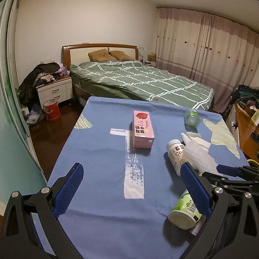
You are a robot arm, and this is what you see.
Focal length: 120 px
Operator: When you look at this picture and think about how far things are from the camera, which would you say is nearer, the red bucket near (52, 110) or the pink strawberry milk carton near (143, 129)?
Robot: the pink strawberry milk carton
Operator: How do the small green jar near (192, 118) and the white bottle near (176, 154) compare, which is closer to the camera?
Robot: the white bottle
Operator: Do you know how wide the pink strawberry milk carton near (143, 129) is?
Robot: 2.1 inches
Operator: Tell me the distance from the camera to the table near (101, 159).
Robot: 10.6 inches
